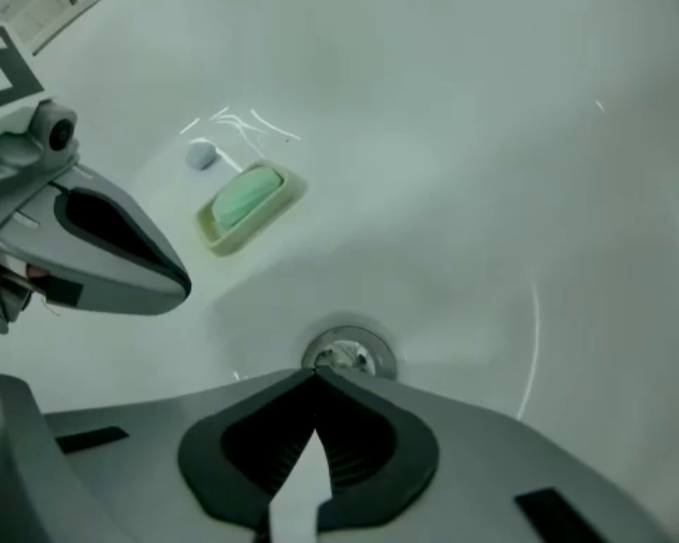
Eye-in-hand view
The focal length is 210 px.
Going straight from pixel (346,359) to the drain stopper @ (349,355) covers 0.4 centimetres.
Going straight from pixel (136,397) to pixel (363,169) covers 36.3 centimetres.
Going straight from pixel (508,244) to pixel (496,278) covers 2.8 centimetres.
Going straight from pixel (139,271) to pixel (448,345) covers 18.1 centimetres.
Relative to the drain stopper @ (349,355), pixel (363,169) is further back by 5.1 centimetres.
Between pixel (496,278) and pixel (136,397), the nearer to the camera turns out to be pixel (496,278).
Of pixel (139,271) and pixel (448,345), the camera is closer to pixel (139,271).
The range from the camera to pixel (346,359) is 14.2 centimetres.
